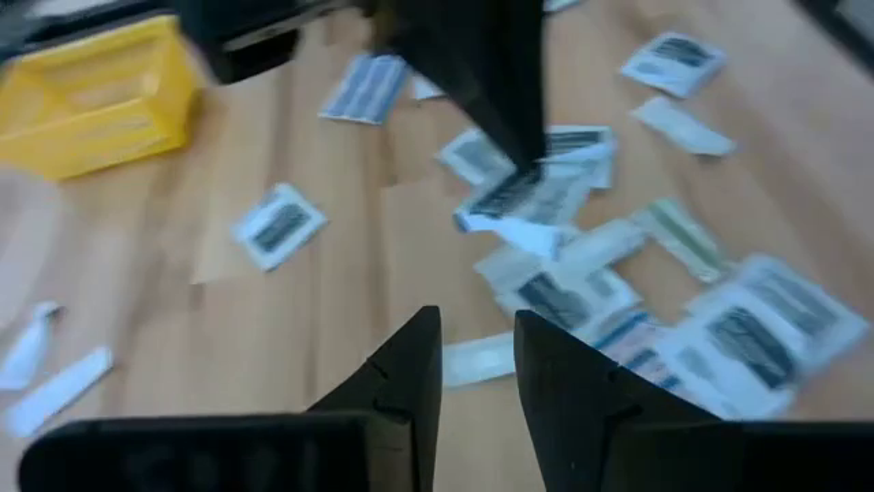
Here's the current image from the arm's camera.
the scattered packets at (548,295) side-to-side offset from the fingertips ... 5 centimetres right
fingertip approach offset of the scattered packets at (548,295) ... 12 centimetres
